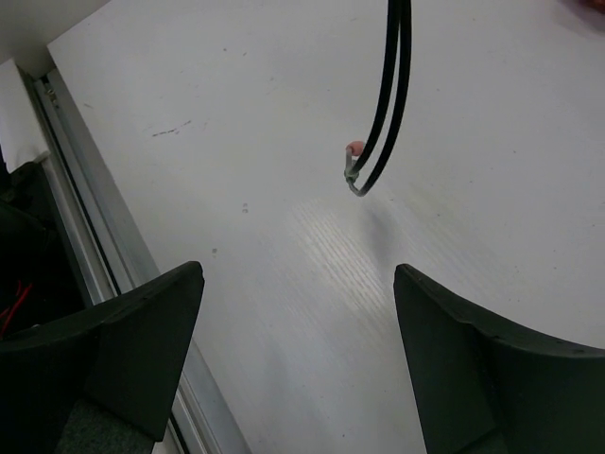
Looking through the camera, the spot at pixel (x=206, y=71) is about 36.9 centimeters away.
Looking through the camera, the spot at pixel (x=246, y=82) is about 34.9 centimeters away.
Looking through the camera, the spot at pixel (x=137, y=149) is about 34.8 centimeters away.
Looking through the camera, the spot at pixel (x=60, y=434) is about 7.0 centimeters away.
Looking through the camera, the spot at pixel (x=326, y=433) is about 21.2 centimeters away.
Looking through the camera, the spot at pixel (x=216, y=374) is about 24.2 centimeters away.
